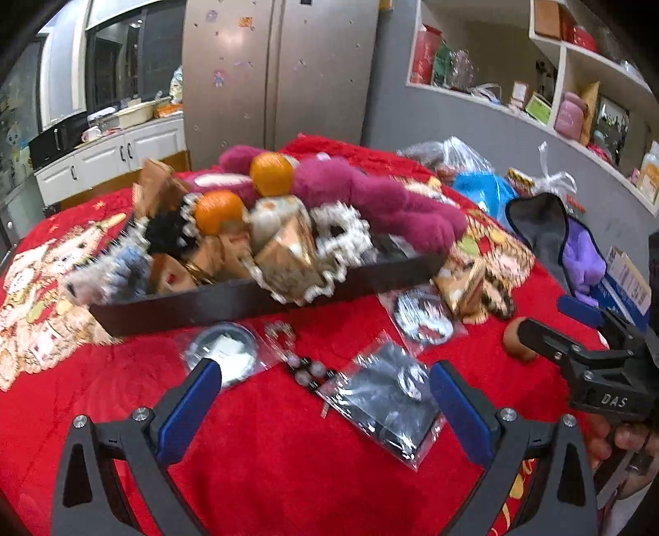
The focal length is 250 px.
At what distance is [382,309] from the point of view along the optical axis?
0.682ft

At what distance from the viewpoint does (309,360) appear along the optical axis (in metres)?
0.160

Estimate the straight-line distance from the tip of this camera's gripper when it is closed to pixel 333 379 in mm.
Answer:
38

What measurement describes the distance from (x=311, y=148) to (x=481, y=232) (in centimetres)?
36.2

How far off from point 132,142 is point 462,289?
1805mm

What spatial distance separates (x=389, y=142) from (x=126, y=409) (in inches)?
51.64

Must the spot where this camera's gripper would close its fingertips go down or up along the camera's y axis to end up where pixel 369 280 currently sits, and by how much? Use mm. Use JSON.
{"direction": "up", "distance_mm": 38}

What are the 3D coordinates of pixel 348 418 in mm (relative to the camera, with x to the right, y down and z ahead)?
(15, 81, 138)

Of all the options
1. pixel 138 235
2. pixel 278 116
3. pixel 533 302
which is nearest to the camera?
pixel 138 235

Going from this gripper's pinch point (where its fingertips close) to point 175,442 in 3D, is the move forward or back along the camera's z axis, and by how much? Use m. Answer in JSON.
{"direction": "back", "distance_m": 0.069}

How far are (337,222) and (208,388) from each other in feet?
0.539

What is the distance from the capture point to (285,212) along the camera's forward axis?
0.193 metres

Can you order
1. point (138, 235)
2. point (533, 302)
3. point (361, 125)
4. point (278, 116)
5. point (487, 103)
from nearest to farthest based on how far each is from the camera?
point (138, 235), point (533, 302), point (487, 103), point (278, 116), point (361, 125)

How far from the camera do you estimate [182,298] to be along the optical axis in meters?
0.153

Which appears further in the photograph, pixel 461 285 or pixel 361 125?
pixel 361 125

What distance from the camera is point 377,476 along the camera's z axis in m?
0.114

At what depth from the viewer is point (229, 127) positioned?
954 millimetres

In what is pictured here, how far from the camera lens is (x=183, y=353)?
0.527 feet

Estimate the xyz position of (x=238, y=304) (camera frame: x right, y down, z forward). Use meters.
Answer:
(-0.062, 0.014, 0.175)

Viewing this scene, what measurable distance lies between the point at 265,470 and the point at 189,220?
170 mm

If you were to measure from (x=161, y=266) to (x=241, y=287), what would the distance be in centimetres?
6.0

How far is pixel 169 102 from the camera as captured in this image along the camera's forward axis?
110.3 centimetres

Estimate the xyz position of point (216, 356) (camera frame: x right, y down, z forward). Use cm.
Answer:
(-7.6, 5.0, 16.1)

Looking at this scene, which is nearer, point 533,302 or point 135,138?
point 533,302

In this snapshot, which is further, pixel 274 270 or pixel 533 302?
pixel 533 302

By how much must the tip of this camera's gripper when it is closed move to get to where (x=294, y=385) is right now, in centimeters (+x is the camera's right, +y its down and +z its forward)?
(-1.9, 3.1, 2.5)

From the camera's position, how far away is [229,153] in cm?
20.8
